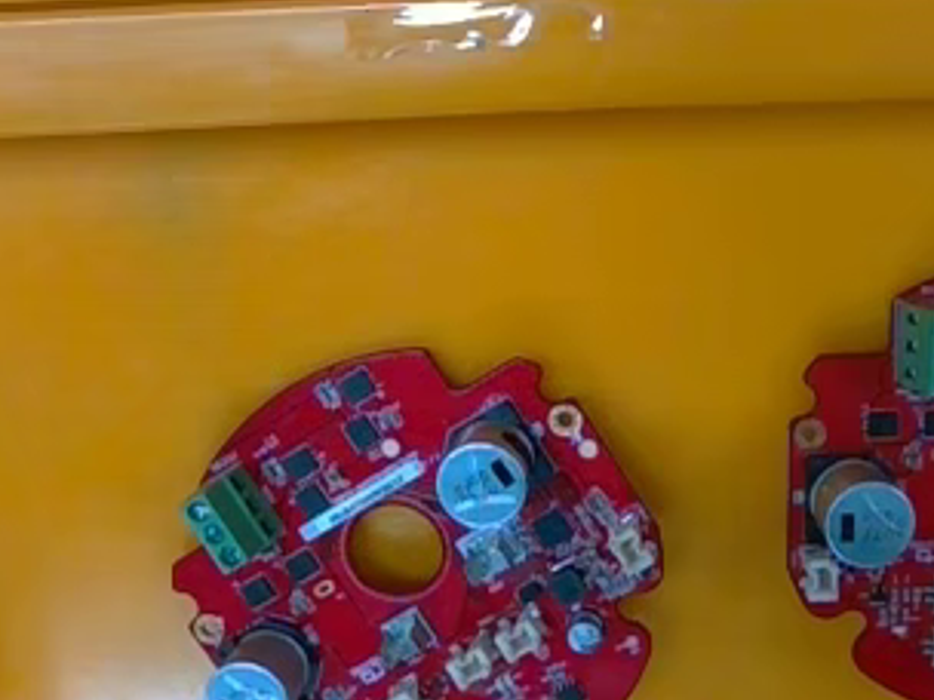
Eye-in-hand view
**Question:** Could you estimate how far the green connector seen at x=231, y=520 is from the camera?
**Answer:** 8.7 in

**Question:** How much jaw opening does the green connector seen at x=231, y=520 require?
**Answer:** 0.6 in

